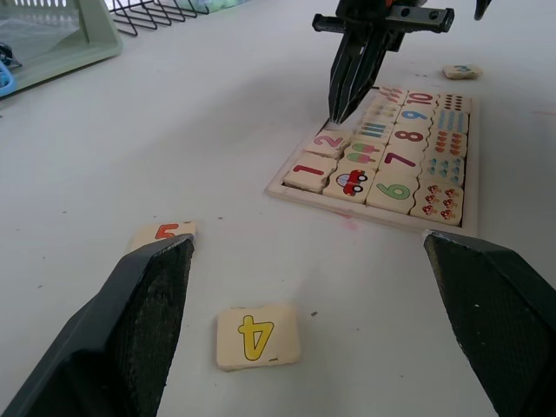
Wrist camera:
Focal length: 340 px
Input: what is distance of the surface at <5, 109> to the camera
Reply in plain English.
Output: From the viewpoint of this photo, the surface at <5, 109> is 34.3 centimetres away.
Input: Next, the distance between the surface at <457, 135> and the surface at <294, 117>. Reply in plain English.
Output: The Euclidean distance from the surface at <457, 135> to the surface at <294, 117> measures 13.3 centimetres.
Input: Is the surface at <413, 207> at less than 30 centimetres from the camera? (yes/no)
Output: Yes.
